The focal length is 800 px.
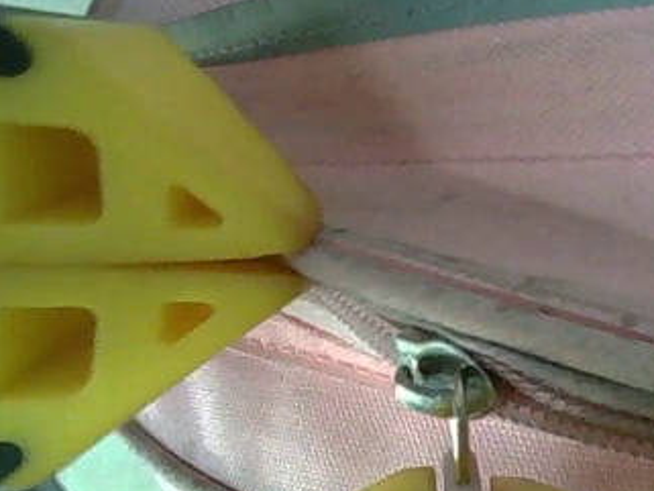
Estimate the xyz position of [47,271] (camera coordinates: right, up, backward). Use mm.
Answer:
(-29, -3, -89)

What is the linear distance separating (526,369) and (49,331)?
53 mm

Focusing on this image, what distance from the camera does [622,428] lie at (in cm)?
8.0

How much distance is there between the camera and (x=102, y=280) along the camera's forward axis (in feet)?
0.30

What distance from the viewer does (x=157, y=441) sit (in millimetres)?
145

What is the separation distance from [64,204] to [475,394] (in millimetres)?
48

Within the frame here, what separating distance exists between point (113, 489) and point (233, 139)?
283mm

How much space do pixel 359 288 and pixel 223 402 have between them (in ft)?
0.16

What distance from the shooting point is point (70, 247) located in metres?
0.09

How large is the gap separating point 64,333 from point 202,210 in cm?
2.1

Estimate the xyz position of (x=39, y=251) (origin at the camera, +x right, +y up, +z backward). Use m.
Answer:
(-0.029, -0.001, -0.087)

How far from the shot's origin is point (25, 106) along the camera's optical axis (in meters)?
0.08

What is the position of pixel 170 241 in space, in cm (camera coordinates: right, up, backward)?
(-1.6, 0.1, -9.0)

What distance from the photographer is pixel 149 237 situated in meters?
0.09

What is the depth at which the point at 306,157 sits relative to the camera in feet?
0.39

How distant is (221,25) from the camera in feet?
0.43

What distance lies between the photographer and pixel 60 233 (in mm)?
87
